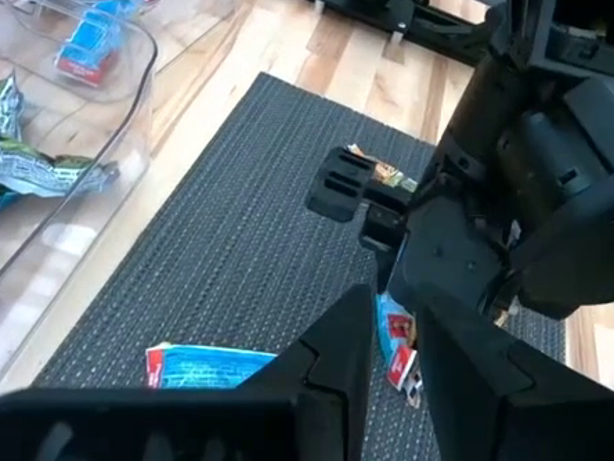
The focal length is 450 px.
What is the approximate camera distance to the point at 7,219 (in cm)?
33.7

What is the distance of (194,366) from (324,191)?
133 mm

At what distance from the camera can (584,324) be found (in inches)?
15.21

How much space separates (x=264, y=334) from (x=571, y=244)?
22.7 centimetres

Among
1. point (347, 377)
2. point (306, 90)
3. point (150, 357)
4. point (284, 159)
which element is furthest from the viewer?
point (306, 90)

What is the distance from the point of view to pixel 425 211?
0.752 feet

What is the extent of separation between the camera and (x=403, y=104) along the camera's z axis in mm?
504

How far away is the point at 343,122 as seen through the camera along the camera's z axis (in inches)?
18.37

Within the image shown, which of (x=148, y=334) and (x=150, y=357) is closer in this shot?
(x=150, y=357)

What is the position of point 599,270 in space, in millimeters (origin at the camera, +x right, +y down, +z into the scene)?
(113, 16, 161)

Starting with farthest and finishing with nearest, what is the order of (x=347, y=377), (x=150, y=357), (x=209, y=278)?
(x=209, y=278) > (x=150, y=357) > (x=347, y=377)

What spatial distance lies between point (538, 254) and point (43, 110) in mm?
404

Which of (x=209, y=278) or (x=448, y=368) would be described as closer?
(x=448, y=368)

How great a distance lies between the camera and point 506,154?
0.595ft

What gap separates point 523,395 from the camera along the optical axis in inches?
2.16

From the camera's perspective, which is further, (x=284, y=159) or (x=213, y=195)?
(x=284, y=159)

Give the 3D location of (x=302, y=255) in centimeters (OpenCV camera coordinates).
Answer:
(-0.3, 2.0, 37.0)

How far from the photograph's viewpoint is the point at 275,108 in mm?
456

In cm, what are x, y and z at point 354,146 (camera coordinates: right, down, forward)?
(4.8, -8.4, 44.2)

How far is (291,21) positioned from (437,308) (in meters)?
0.531

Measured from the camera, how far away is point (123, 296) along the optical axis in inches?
12.76

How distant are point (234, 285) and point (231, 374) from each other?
7.9 centimetres
